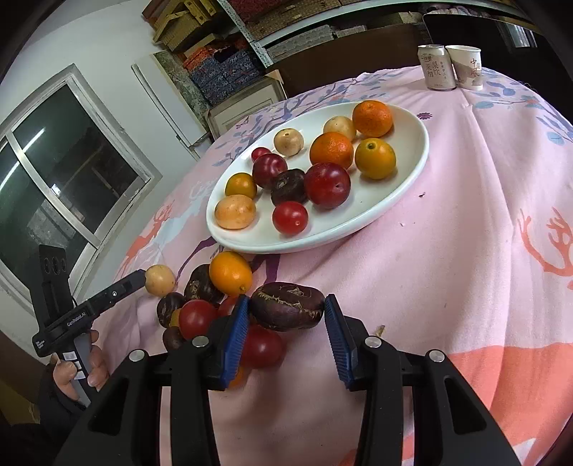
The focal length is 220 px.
If I'm looking through this camera, how far away is the plate at (x=412, y=172)?
Answer:
128 mm
Taking 190 mm as the threshold, is the tablecloth at (x=448, y=251) beyond it from the camera?
Answer:
No
camera to the point at (x=267, y=55) distance pls
Answer:
939 mm
Has the point at (x=285, y=143) got more than 640 mm of space between it and the camera?
Answer:
No
depth of the point at (x=273, y=89)
Answer:
1038 mm
From where this photo was taken, how far away is the point at (x=298, y=334)?
Answer:
137 mm
More than 200 mm between the camera and the point at (x=199, y=165)?
Answer:
Yes
